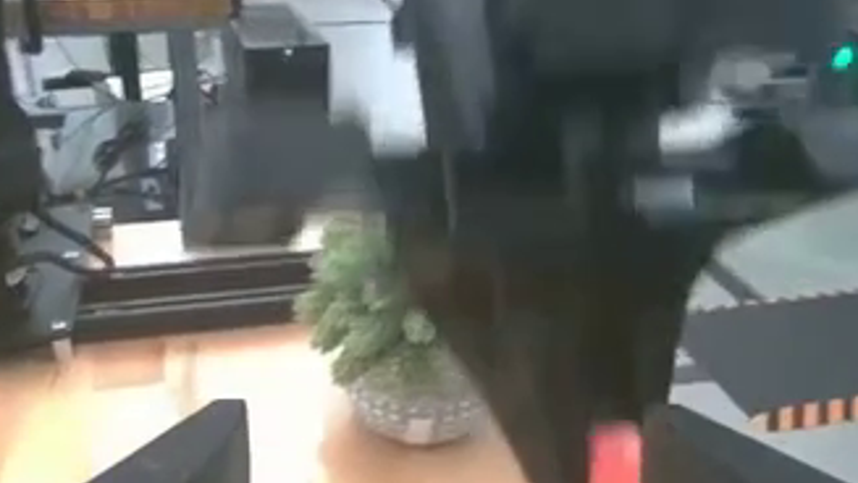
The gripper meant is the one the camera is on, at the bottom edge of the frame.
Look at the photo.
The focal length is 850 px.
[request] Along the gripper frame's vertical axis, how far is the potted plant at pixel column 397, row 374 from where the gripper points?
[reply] 130 mm down.
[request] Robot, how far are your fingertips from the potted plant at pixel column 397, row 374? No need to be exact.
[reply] 343 mm.
